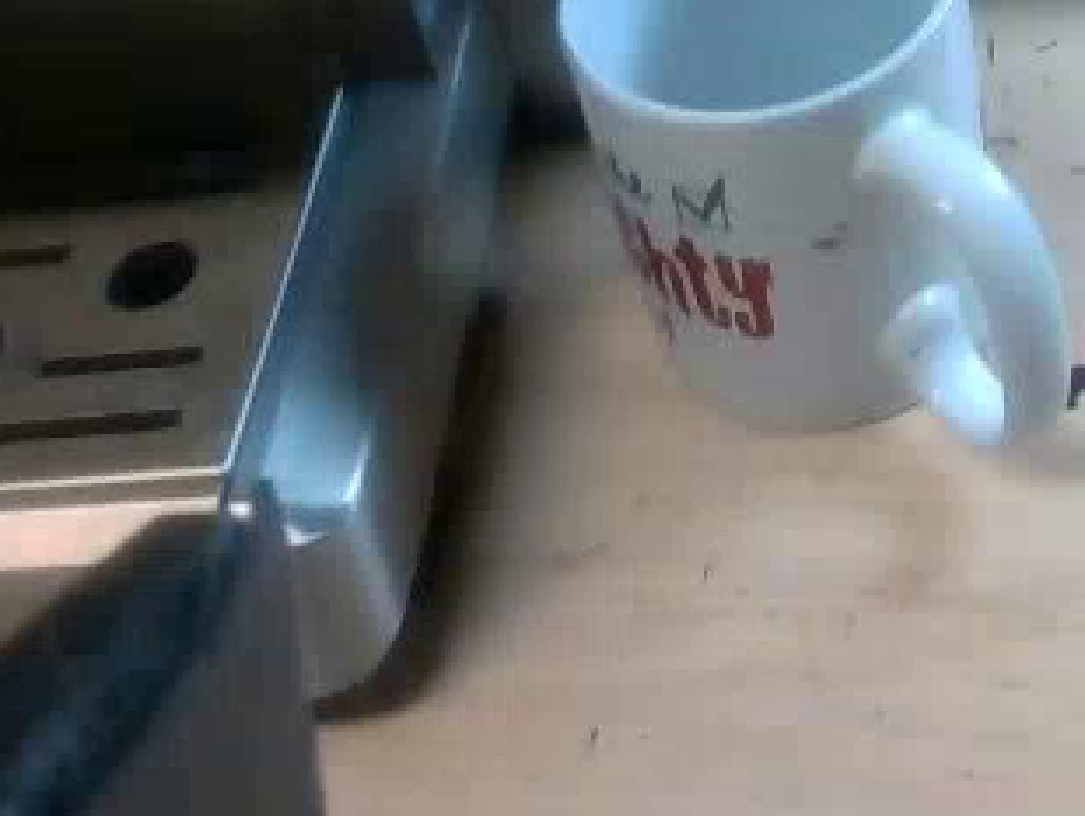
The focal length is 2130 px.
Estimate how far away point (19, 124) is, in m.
0.49
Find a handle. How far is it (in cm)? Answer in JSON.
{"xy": [995, 397], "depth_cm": 42.4}
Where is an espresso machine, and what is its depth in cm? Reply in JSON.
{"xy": [99, 82], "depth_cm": 48.9}
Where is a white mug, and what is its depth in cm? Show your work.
Location: (771, 47)
Opposite edges: (619, 224), (978, 118)
Span in the image = √((978 − 619)² + (224 − 118)²) = 374 px
Real span ≈ 7.6 cm
Distance = focal length × real span / span in the image = 2130 × 7.6 / 374 = 43.3 cm
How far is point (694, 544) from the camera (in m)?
0.44
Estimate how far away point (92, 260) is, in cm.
45.2
